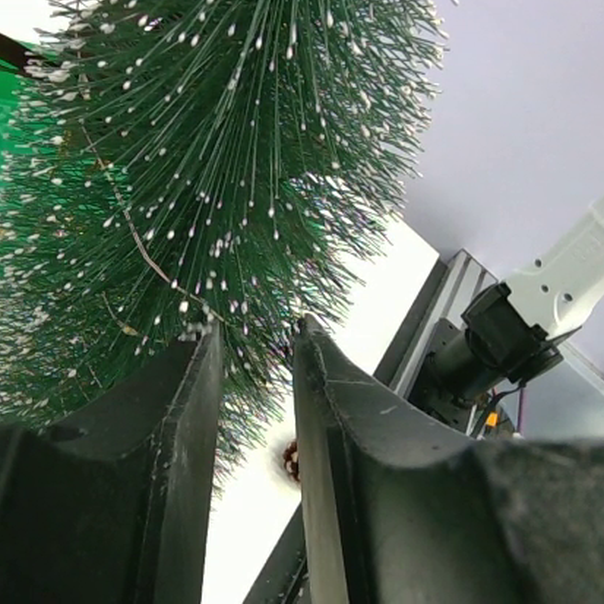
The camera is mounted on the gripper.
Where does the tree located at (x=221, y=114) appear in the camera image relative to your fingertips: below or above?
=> Above.
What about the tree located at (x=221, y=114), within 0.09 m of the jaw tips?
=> Yes.
